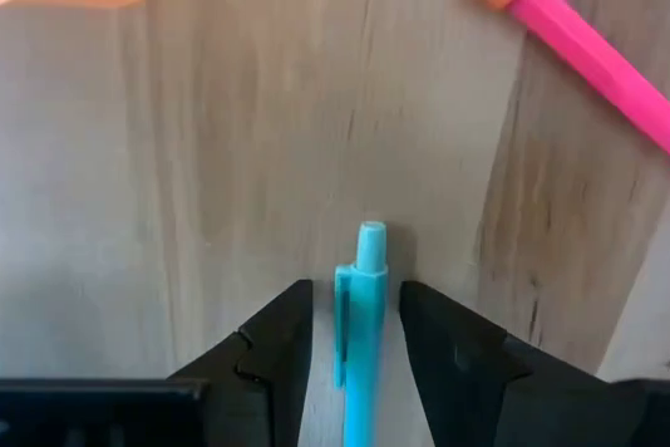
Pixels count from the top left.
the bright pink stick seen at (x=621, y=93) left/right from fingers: 5.0 centimetres right.
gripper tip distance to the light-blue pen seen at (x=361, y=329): 0.9 centimetres.
